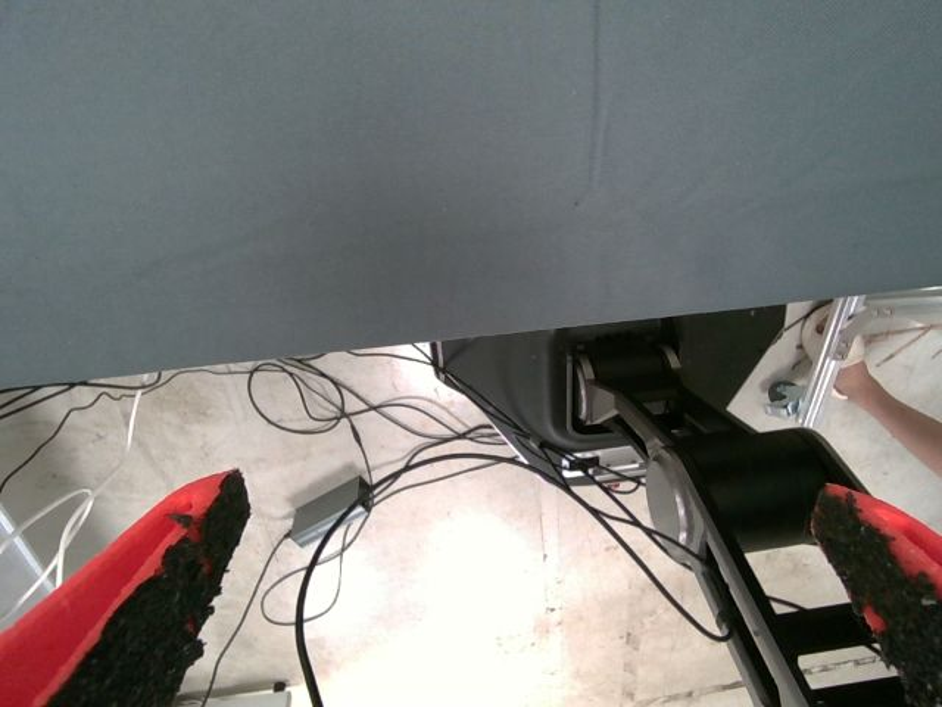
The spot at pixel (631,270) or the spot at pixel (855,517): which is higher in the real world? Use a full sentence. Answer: Of the spot at pixel (631,270) and the spot at pixel (855,517), the spot at pixel (855,517) is higher.
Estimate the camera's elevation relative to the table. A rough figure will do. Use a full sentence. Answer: The lens's height over the table is 11 inches.
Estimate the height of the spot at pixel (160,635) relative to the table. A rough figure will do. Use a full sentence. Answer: The spot at pixel (160,635) is 9 inches above the table.
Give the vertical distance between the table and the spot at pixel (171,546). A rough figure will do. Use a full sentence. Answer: The spot at pixel (171,546) is 8 inches above the table.
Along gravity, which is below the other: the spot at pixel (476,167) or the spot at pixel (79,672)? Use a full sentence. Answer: Of the spot at pixel (476,167) and the spot at pixel (79,672), the spot at pixel (476,167) is lower.
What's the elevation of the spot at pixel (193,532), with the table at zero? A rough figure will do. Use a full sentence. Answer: Relative to the table, the height of the spot at pixel (193,532) is 8 inches.
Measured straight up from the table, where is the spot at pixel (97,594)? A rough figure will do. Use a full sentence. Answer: Measured up from the table, the spot at pixel (97,594) is at 9 inches.
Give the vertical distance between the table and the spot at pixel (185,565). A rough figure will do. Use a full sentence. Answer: The spot at pixel (185,565) is 8 inches above the table.
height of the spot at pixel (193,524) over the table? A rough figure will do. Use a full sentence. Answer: Relative to the table, the height of the spot at pixel (193,524) is 8 inches.
